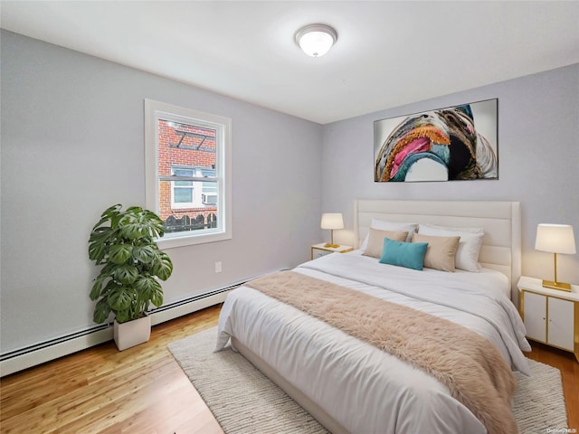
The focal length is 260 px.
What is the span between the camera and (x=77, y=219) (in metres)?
2.25

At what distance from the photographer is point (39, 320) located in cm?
209

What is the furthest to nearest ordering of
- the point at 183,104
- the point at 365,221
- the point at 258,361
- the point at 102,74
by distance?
the point at 365,221
the point at 183,104
the point at 102,74
the point at 258,361

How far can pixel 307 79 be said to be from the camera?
2721mm

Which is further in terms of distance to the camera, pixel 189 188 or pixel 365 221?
pixel 365 221

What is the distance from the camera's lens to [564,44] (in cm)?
208

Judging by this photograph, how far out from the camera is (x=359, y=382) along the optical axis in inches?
49.8

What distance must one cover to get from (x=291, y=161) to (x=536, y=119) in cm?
282

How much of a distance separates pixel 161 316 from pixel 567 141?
4300 mm

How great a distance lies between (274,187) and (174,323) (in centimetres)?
213

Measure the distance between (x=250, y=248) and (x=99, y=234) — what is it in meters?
1.74

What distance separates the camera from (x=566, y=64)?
2.38 m

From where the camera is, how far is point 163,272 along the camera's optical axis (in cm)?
232

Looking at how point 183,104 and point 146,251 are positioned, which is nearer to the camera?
point 146,251

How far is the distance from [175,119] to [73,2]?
1.25 metres

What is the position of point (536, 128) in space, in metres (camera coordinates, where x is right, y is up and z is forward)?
(2.43, 0.87, 2.57)

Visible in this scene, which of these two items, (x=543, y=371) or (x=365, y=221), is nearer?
(x=543, y=371)

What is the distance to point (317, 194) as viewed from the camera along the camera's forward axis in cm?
452

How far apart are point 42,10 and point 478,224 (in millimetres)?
4125

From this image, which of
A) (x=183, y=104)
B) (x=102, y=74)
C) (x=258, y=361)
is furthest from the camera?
(x=183, y=104)

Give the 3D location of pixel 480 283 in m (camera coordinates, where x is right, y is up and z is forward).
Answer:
(1.60, -0.56, 2.18)

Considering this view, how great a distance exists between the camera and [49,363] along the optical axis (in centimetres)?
212

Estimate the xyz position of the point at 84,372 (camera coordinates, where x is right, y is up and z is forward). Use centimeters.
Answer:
(-157, -120, 200)
